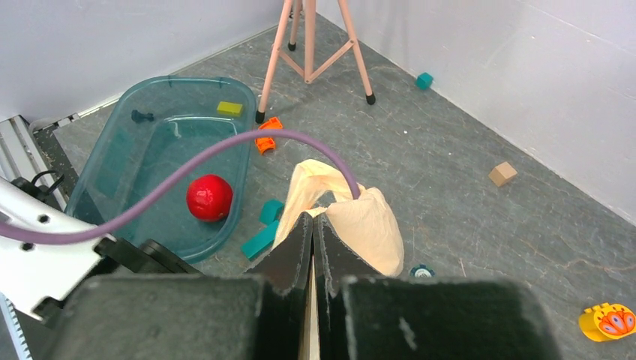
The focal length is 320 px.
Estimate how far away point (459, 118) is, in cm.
69.7
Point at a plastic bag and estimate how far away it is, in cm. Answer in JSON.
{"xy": [363, 220], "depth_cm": 18.4}
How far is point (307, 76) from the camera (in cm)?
69.6
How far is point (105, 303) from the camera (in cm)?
3.2
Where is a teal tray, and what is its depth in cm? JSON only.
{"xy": [144, 146], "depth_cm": 62.8}
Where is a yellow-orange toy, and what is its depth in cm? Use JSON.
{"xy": [606, 320], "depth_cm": 45.2}
